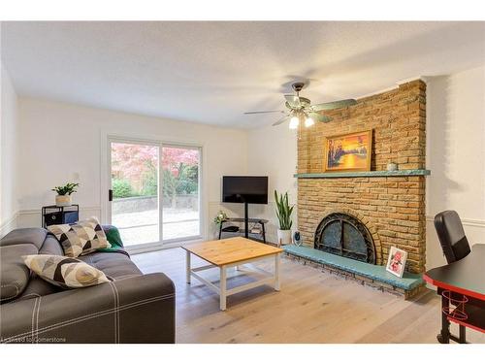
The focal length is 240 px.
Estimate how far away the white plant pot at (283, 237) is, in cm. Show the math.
Endpoints: (284, 229), (284, 245)
True size ≈ 27.2 cm
Apparent size = 245 - 229 = 16 px
Depth = focal length * true size / apparent size = 240 * 27.2 / 16 = 408.0 cm
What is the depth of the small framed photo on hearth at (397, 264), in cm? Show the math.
Endpoints: (399, 248), (393, 275)
True size ≈ 30.9 cm
Apparent size = sqrt((399 - 393)^2 + (275 - 248)^2) = 28 px
Depth = focal length * true size / apparent size = 240 * 30.9 / 28 = 264.9 cm
